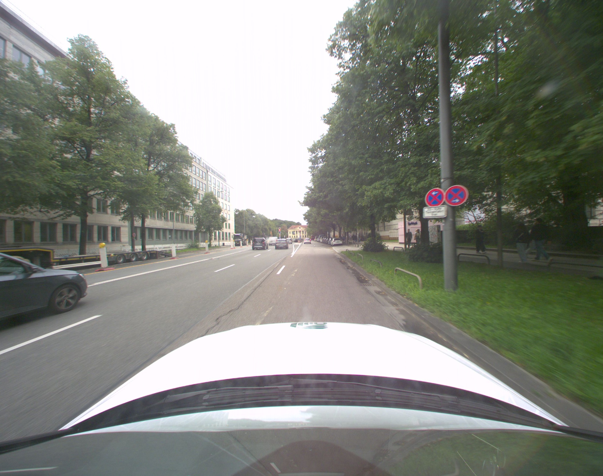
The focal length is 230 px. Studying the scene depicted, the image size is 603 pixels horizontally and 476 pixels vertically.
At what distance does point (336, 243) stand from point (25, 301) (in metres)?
37.2

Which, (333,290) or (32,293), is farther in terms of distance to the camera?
(333,290)

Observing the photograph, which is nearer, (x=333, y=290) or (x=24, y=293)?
(x=24, y=293)

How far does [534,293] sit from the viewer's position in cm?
441

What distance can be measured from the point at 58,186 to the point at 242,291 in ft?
61.1

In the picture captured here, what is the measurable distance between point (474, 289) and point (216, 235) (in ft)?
220

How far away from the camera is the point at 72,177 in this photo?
16.0 metres

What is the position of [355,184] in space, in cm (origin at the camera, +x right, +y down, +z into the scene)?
(231, -240, 1045)

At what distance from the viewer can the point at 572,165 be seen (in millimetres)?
3486

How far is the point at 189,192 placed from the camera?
26.4 m

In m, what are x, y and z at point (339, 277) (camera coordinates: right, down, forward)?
(1.31, 1.56, 8.80)

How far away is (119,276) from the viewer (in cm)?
972

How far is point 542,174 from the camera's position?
3.90 metres

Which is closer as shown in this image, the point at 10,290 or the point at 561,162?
the point at 561,162

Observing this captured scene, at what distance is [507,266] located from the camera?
860cm

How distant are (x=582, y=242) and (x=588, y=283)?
1229 cm

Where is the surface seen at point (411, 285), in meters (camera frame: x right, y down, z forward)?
(2.62, 1.19, 5.58)

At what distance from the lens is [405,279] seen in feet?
19.8

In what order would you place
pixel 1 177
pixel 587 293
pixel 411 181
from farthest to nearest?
1. pixel 1 177
2. pixel 411 181
3. pixel 587 293

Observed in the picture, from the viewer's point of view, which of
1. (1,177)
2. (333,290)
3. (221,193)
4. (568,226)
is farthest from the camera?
(221,193)

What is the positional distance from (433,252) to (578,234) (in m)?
10.7

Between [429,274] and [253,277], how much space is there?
613 centimetres

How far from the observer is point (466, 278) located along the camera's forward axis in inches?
241
